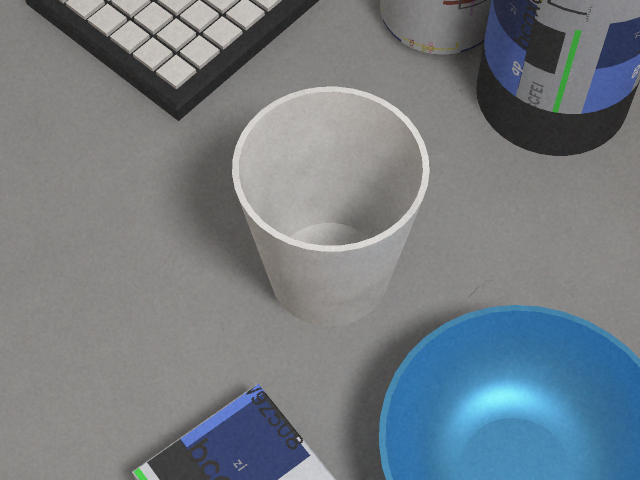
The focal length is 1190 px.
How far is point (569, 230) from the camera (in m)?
0.641
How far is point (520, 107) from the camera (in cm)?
64.1
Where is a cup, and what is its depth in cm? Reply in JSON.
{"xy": [330, 197], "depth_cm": 62.2}
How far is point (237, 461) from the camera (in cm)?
55.1
